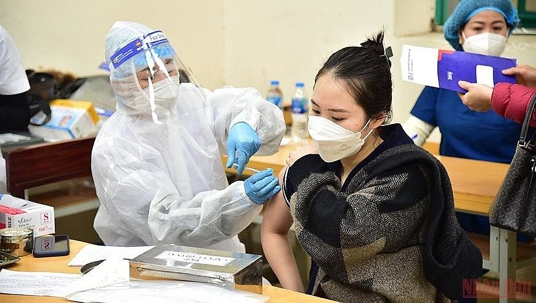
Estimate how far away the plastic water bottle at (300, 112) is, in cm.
361.1
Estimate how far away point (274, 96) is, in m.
3.98
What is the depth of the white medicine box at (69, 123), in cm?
293.2
